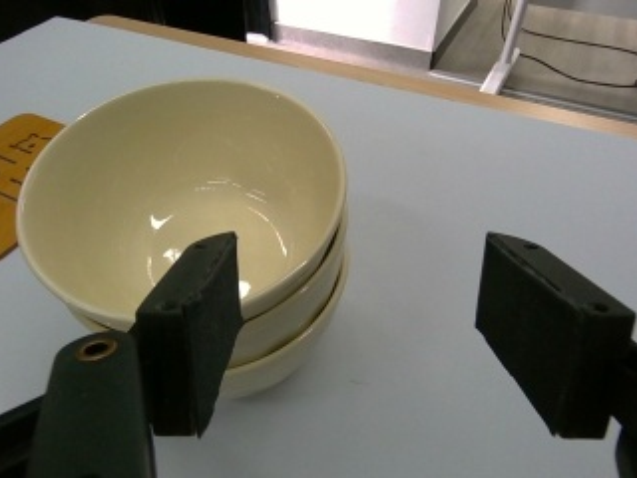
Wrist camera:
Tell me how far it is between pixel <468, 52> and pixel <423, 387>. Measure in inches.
Approx. 78.9 in.
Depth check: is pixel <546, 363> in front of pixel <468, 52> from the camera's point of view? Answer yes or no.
Yes.
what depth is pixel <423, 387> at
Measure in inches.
Approx. 8.8 in.
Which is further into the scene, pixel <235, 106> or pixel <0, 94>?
Pixel <0, 94>.
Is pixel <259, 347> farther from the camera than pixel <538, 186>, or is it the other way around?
Pixel <538, 186>.
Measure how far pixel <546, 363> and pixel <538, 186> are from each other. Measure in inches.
Approx. 11.3 in.
